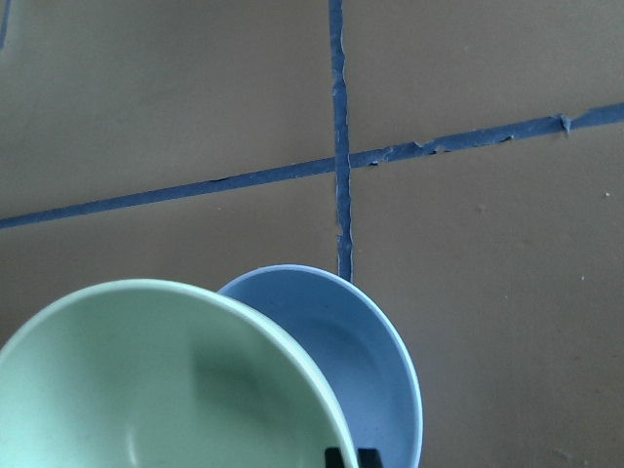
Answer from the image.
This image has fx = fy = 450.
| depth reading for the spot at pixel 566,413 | 0.218 m |
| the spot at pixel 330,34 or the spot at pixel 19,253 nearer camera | The spot at pixel 330,34 |
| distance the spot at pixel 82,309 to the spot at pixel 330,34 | 0.243 m |
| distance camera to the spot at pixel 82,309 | 0.179 m |
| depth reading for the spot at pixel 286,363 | 0.187 m |
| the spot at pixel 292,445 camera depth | 0.189 m |
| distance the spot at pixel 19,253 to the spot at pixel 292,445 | 0.352 m |
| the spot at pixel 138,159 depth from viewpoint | 0.374 m |
